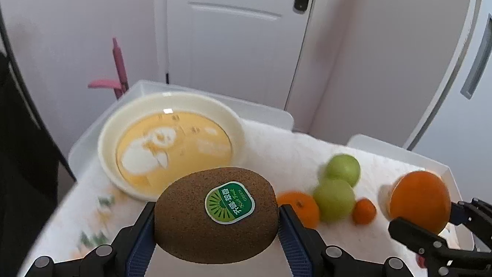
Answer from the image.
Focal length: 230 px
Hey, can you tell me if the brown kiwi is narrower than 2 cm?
no
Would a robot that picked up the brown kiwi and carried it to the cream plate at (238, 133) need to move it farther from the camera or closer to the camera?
farther
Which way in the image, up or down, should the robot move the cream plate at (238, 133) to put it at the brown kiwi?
down
